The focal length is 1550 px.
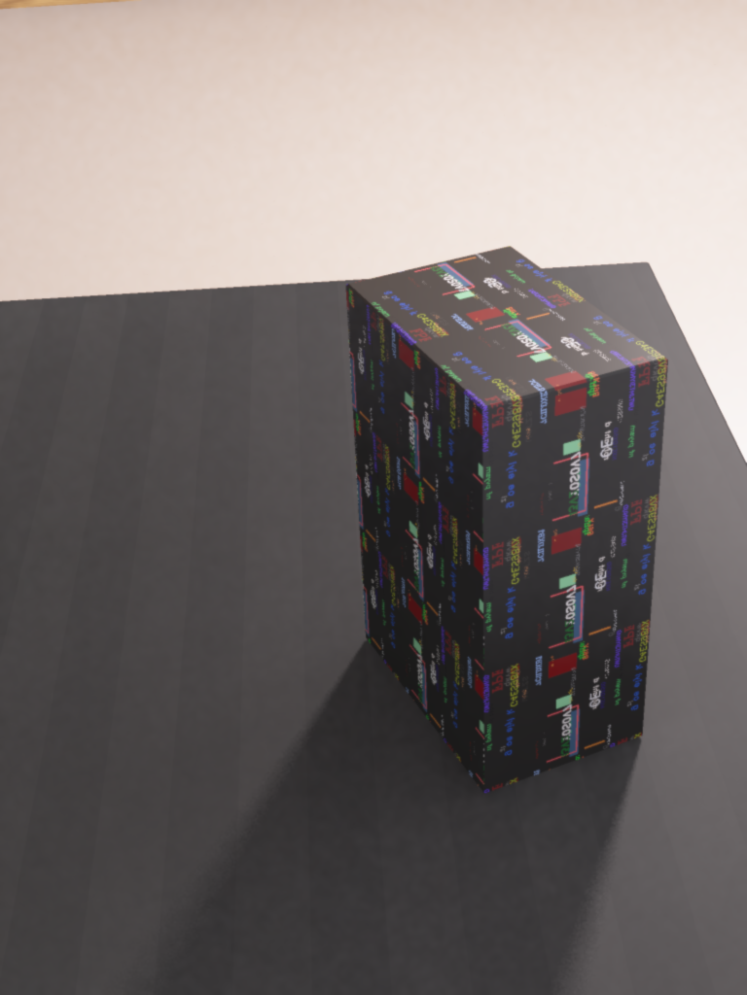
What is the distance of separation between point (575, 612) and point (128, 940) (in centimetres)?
18.5

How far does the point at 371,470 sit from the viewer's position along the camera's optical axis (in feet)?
1.896

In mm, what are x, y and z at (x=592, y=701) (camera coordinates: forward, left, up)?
(558, -79, -73)

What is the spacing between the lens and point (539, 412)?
482 mm

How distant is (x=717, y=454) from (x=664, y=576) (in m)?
0.107

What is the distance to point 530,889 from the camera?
520 millimetres

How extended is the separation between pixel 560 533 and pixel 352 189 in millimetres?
2232

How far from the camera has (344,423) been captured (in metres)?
0.787

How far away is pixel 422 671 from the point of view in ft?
1.916

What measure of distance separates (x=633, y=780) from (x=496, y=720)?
60 mm

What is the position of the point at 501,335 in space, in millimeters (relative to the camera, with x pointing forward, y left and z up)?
(511, -42, 53)

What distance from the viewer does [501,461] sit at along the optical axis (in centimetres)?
48.5

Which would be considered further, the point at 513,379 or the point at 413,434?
the point at 413,434

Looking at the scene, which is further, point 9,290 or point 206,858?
point 9,290

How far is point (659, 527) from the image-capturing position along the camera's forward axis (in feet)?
2.286

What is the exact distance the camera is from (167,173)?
9.111 ft

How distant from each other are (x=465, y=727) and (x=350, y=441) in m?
0.245

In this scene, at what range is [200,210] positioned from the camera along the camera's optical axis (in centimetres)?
262.5

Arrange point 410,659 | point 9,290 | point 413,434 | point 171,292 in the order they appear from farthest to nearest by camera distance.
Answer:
point 9,290, point 171,292, point 410,659, point 413,434

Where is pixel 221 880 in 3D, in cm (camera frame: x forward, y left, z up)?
(52.9, 5.2, -13.1)

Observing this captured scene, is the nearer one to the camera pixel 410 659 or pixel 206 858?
pixel 206 858

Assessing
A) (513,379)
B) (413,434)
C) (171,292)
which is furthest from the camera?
(171,292)

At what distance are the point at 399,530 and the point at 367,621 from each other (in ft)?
0.245
